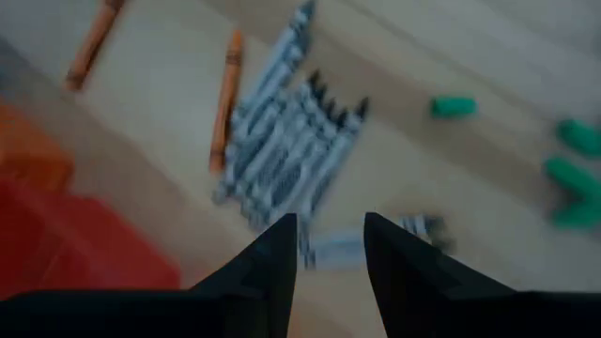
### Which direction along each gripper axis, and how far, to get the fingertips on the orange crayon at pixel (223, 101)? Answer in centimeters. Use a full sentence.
Seen from the gripper's frame, the fingertips reach the orange crayon at pixel (223, 101) by moving 6.2 centimetres left, 2.8 centimetres up and 10.1 centimetres forward.

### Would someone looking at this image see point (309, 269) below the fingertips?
Yes.

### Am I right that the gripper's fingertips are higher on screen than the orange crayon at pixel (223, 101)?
No.

